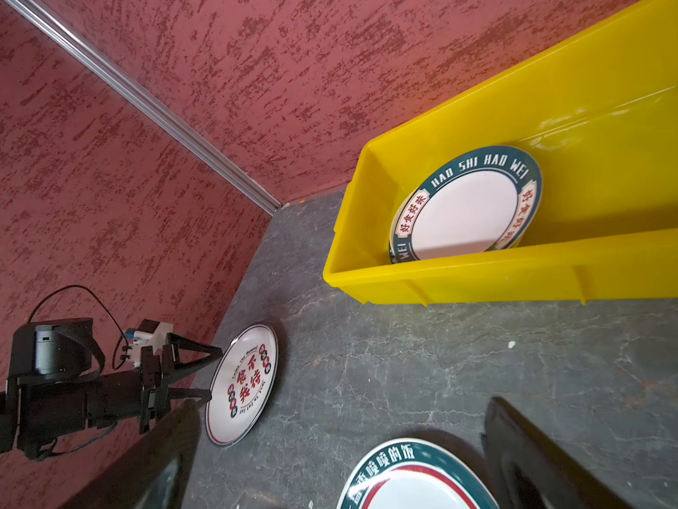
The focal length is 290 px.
**Question:** What distance lies between the green-rimmed plate at (409, 479) and the tips of the gripper? Measure in inches.
**Answer:** approximately 9.8in

**Question:** how far up or down should you move the gripper, in its own frame, to line up on the yellow plastic bin at (628, 109)? Measure in inches.
**Answer:** up 3.1in

**Question:** Looking at the image, is the yellow plastic bin at (628, 109) situated on the gripper's left or right?
**Answer:** right

**Question:** How far is the top plate at (470, 211) from the end effector fingertips? Measure in inches.
**Answer:** approximately 12.3in

**Question:** What's the depth of the yellow plastic bin at (628, 109) in this frame? Measure in inches.
**Answer:** approximately 12.3in

